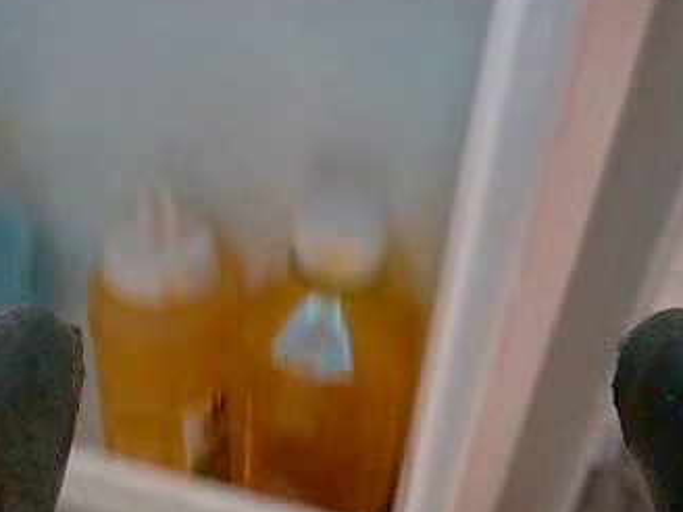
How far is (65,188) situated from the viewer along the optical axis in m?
0.31

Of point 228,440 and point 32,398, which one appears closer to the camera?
point 32,398

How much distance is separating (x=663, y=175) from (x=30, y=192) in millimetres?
217

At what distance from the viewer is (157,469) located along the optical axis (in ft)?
1.02

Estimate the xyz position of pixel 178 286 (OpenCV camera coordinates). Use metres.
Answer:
(-0.055, 0.010, 0.279)

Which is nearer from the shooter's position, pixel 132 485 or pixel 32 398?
pixel 32 398

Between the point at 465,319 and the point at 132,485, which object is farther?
the point at 132,485

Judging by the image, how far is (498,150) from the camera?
178 mm

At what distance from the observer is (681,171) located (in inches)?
9.68

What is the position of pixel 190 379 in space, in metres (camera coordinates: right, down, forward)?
(-0.054, 0.044, 0.295)

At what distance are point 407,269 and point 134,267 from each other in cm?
9.1

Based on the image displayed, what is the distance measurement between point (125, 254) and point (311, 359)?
0.07m

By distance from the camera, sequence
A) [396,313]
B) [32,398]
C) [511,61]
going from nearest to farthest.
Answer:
[32,398]
[511,61]
[396,313]

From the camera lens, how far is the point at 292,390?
27.3 centimetres

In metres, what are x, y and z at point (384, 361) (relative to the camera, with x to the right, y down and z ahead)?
(0.013, 0.033, 0.266)

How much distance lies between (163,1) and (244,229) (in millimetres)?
81

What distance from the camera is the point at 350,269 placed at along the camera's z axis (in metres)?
0.26

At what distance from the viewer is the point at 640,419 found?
0.10 meters

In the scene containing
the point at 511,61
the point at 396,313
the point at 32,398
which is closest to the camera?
the point at 32,398

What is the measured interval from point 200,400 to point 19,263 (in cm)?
8.8

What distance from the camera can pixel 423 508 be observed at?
0.24m

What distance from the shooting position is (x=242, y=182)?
289 millimetres

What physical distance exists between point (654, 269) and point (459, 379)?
9.1 centimetres
